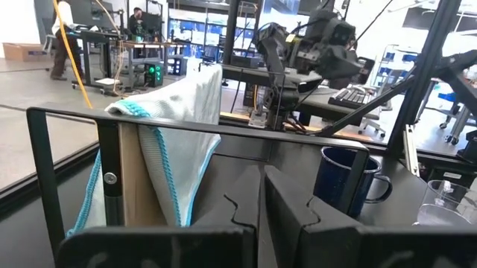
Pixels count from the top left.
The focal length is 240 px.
> Distance the end effector must still advance to draw level with the navy mug?
A) 554 mm
B) 260 mm
B
> What is the two-direction offset between the gripper axis and the navy mug?
A) 141 mm right / 151 mm up
B) 141 mm right / 151 mm down
C) 141 mm left / 151 mm up
D) 141 mm left / 151 mm down
B
